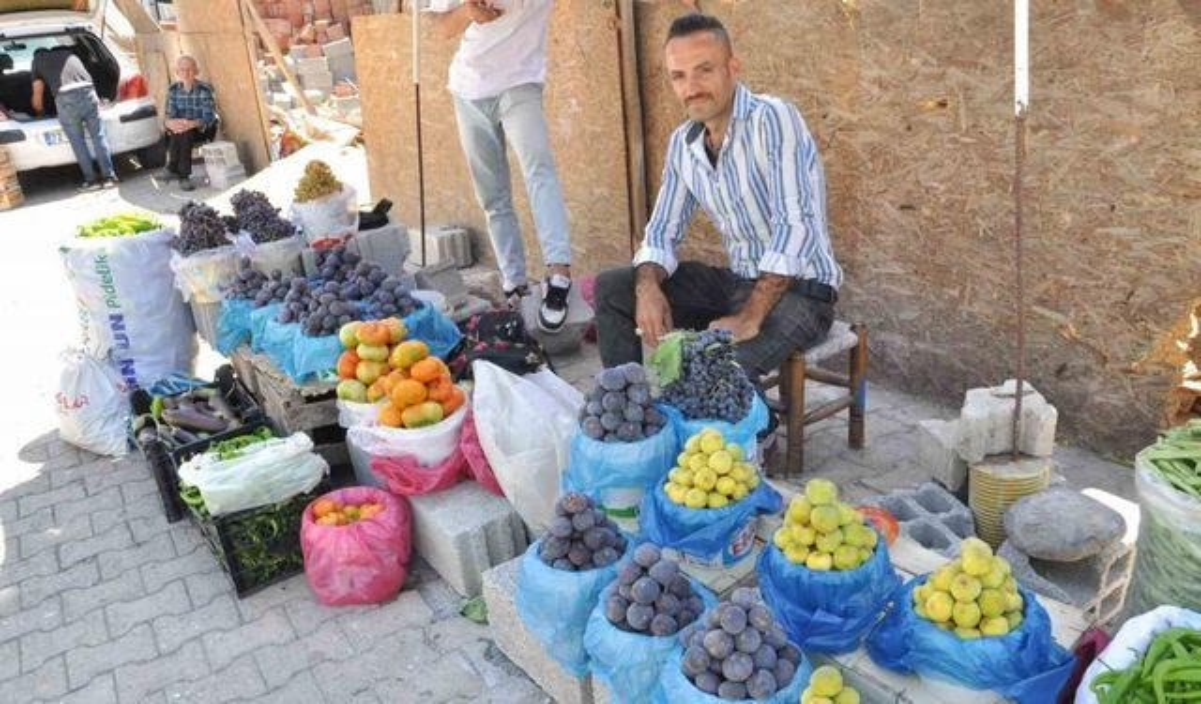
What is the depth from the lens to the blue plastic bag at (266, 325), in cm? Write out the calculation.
Edges: (267, 305), (267, 352)
Actual size parallel to the image plane: about 23.8 cm
Size in pixels = 352 - 305 = 47 px
Focal length: about 930 px
Depth = focal length * actual size / size in pixels = 930 * 23.8 / 47 = 470.9 cm
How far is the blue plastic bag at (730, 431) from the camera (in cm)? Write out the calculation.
Edges: (667, 422), (769, 412)
Actual size parallel to the image plane: about 35.2 cm
Size in pixels = sqrt((769 - 667)^2 + (422 - 412)^2) = 102 px
Depth = focal length * actual size / size in pixels = 930 * 35.2 / 102 = 320.9 cm
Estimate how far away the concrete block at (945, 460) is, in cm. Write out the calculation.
Edges: (940, 419), (953, 493)
Actual size parallel to the image plane: about 29.3 cm
Size in pixels = sqrt((953 - 940)^2 + (493 - 419)^2) = 75 px
Depth = focal length * actual size / size in pixels = 930 * 29.3 / 75 = 363.3 cm
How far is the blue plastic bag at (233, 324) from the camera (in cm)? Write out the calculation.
Edges: (232, 298), (227, 357)
Actual size parallel to the image plane: about 31.8 cm
Size in pixels = sqrt((232 - 227)^2 + (357 - 298)^2) = 59 px
Depth = focal length * actual size / size in pixels = 930 * 31.8 / 59 = 501.3 cm
